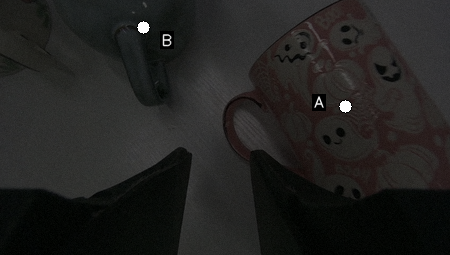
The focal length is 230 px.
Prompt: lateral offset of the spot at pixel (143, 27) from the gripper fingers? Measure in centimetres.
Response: 5 cm left.

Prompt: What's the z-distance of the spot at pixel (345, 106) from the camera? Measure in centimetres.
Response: About 12 cm.

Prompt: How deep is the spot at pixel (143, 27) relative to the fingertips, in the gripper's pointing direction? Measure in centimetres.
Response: About 6 cm.

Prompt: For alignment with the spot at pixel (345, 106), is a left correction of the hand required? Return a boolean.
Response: False

